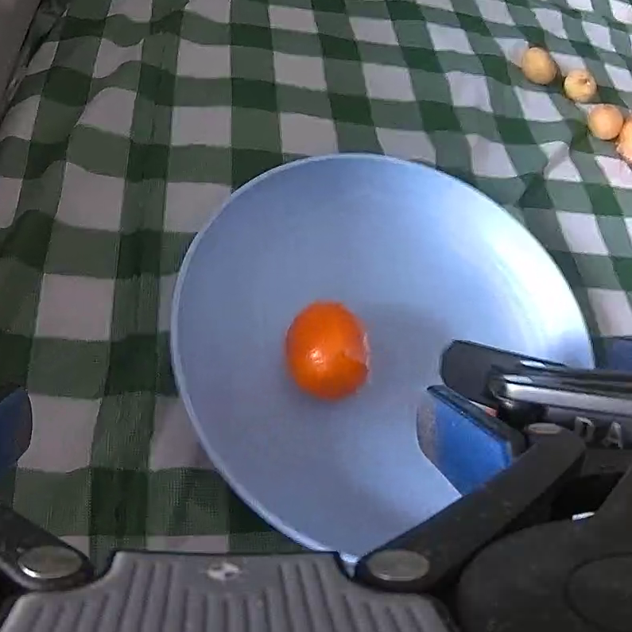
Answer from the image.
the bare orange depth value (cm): 21.4
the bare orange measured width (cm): 3.2
